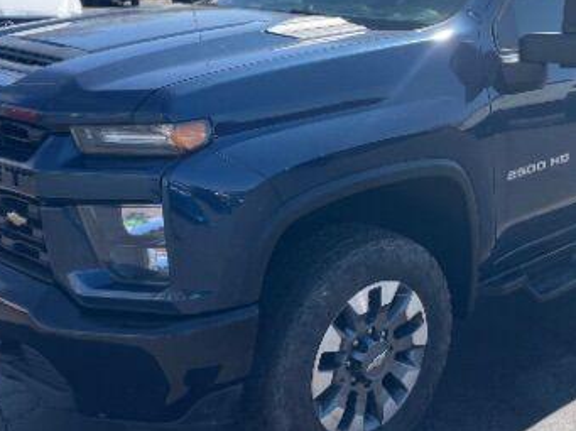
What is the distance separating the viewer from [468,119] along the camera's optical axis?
3.22 meters

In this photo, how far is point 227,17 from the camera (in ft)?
12.2

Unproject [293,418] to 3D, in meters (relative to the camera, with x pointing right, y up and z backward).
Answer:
(0.02, -0.64, -2.95)

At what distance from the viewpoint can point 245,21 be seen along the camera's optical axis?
11.8 ft

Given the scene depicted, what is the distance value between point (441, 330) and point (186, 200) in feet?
4.01

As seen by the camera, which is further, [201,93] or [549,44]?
[549,44]

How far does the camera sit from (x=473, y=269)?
3437 mm

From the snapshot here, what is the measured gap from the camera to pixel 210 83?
273cm

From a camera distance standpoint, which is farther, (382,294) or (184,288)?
(382,294)

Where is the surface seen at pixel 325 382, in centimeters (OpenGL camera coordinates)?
(12, -55, -304)

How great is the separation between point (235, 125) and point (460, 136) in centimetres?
91

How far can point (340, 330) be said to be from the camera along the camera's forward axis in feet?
10.0

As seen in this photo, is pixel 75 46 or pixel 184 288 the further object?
pixel 75 46

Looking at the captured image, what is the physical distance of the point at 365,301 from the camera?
3.06m

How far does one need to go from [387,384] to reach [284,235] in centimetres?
71

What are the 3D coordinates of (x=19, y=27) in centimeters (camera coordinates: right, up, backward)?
(-107, 75, -377)

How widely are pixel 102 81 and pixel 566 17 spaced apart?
1.63 metres

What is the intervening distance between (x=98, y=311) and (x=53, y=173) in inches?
16.3

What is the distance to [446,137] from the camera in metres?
3.15

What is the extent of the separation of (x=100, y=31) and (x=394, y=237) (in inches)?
52.0

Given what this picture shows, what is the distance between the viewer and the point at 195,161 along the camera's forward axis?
8.60 feet
